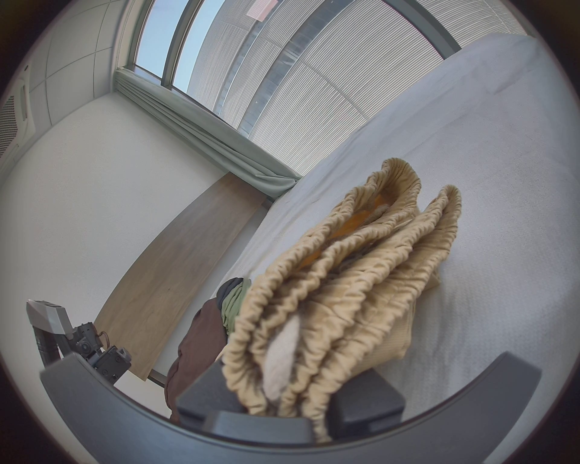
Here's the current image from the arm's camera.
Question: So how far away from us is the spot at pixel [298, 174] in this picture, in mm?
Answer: Roughly 1139 mm from the viewpoint.

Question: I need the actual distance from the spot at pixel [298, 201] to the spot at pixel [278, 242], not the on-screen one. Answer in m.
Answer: Roughly 0.233 m in a straight line.

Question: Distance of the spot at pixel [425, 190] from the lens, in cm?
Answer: Around 13.8 cm.

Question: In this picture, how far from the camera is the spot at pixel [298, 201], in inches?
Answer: Estimated at 24.6 in.

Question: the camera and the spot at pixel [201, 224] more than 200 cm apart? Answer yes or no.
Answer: No

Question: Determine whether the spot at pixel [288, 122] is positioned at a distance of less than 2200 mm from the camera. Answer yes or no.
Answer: Yes

